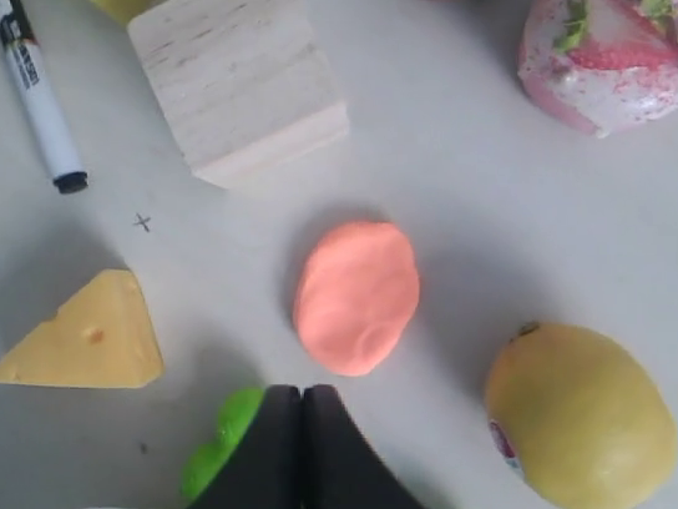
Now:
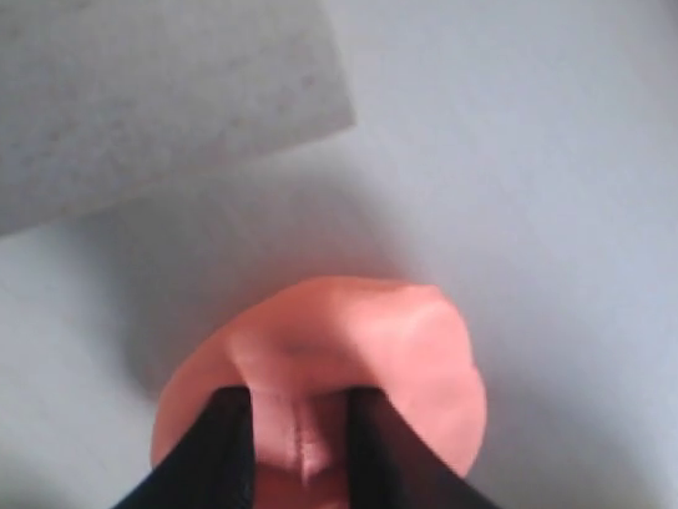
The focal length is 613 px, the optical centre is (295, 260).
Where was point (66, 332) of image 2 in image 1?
[240, 251]
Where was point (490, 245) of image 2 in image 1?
[436, 182]
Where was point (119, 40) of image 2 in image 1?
[276, 85]
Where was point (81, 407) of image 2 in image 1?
[248, 289]
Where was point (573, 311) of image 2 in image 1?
[483, 209]
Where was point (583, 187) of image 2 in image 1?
[475, 149]
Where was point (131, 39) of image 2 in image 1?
[280, 84]
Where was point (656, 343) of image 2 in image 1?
[529, 221]
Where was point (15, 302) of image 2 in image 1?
[217, 238]
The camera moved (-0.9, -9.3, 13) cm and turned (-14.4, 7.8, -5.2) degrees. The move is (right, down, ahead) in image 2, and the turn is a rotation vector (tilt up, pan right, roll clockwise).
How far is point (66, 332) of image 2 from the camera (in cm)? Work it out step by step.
Match in image 1: (240, 251)
Lens distortion: small
With the camera's turn undone = (240, 251) rotated by (14.4, -7.8, 5.2) degrees = (159, 82)
Shift in y = 82 - 332 = -250 px
Pixels from centre = 82 - 260 = -178 px
Depth = (focal length × move down - pixels from centre × move ahead) / shift = (613 × (-9.3) - (-178) × 13) / (-250) = (-5700.9 - (-2314)) / (-250) = -3386.9 / (-250) = 13.5 cm
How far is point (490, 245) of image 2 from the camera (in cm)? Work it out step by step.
Match in image 1: (436, 182)
Lens distortion: small
With the camera's turn undone = (436, 182) rotated by (14.4, -7.8, 5.2) degrees = (370, 31)
Shift in y = 31 - 245 = -214 px
Pixels from centre = 31 - 260 = -229 px
Depth = (focal length × move down - pixels from centre × move ahead) / shift = (613 × (-9.3) - (-229) × 13) / (-214) = (-5700.9 - (-2977)) / (-214) = -2723.9 / (-214) = 12.7 cm
